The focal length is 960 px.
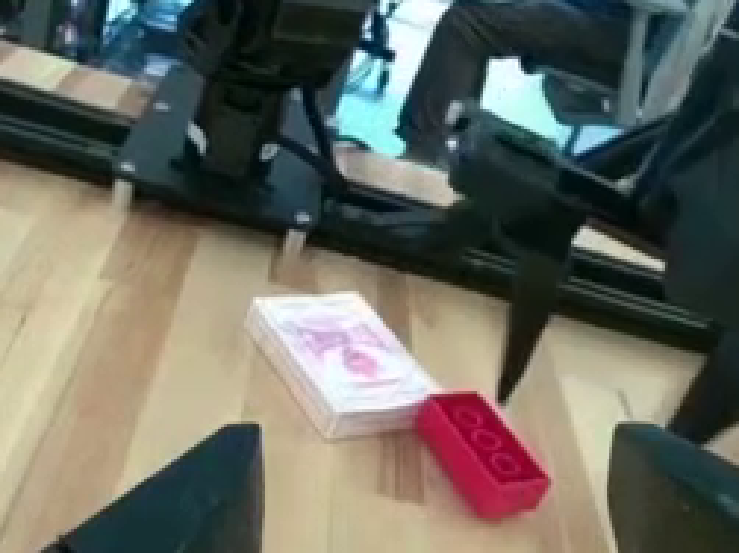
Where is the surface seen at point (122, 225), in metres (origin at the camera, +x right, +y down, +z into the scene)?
(-0.142, -0.029, 0.548)

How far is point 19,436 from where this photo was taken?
381 millimetres

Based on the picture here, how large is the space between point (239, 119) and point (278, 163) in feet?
0.19

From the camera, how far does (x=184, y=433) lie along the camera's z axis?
41.3 cm

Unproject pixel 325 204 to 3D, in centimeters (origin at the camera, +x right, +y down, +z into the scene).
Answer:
(-2.8, -4.5, 60.4)

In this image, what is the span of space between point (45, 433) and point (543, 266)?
21.2 cm

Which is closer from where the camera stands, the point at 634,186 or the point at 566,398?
the point at 634,186

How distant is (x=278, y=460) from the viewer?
419mm

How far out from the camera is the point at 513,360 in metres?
0.36

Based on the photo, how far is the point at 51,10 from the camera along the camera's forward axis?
178.6cm

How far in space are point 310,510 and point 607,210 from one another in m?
0.17

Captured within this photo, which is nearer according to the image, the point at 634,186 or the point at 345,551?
the point at 634,186

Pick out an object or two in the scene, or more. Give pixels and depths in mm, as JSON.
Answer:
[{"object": "white-faced card", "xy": [343, 357], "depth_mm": 472}]

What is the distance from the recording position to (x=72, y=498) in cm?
36.2

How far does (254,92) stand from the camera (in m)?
0.56

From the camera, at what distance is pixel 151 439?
40.5 cm

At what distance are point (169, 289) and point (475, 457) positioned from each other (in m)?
0.19

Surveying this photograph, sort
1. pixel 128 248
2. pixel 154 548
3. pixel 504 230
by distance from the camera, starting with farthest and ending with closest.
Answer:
pixel 128 248 > pixel 504 230 > pixel 154 548
